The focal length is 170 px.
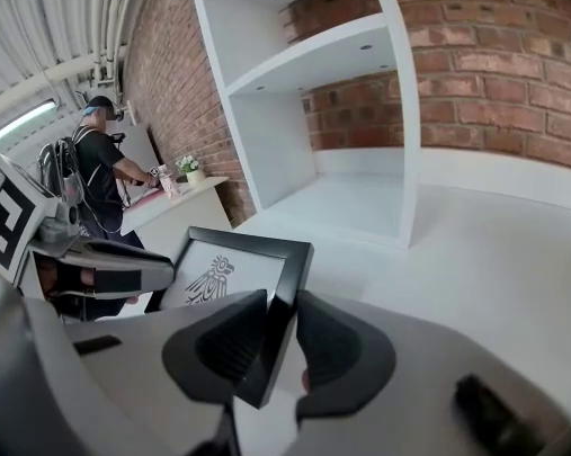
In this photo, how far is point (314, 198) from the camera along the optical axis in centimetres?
35.2

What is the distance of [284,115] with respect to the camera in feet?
1.110

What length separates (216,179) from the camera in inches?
36.30

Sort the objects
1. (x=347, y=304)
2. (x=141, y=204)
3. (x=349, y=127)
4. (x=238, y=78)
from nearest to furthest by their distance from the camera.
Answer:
(x=347, y=304) < (x=238, y=78) < (x=349, y=127) < (x=141, y=204)

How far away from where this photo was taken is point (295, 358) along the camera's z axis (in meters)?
0.130

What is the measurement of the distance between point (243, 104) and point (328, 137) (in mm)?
308

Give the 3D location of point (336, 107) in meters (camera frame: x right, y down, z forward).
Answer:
(0.148, -0.340, 0.403)

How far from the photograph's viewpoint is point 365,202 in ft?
0.957

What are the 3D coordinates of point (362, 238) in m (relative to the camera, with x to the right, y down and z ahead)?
(0.110, 0.016, 0.234)

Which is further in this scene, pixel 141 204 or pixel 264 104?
pixel 141 204

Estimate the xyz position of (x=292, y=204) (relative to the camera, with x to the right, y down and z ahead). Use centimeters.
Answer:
(1.4, -5.0, 35.4)

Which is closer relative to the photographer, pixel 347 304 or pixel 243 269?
pixel 347 304

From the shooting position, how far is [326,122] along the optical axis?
1.469 feet

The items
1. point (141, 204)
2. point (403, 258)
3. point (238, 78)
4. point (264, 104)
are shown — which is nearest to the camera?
point (403, 258)

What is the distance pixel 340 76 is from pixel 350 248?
0.323m

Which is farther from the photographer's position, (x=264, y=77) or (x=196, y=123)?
(x=196, y=123)

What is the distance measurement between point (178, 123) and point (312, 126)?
3.680ft

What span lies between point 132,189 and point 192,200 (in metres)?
1.429

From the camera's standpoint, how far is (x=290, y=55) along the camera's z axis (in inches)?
5.51

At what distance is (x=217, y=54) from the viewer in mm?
191

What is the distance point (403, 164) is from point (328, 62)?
0.902ft

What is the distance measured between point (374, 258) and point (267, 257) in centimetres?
14.7

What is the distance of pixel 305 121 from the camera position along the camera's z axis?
1.304 ft
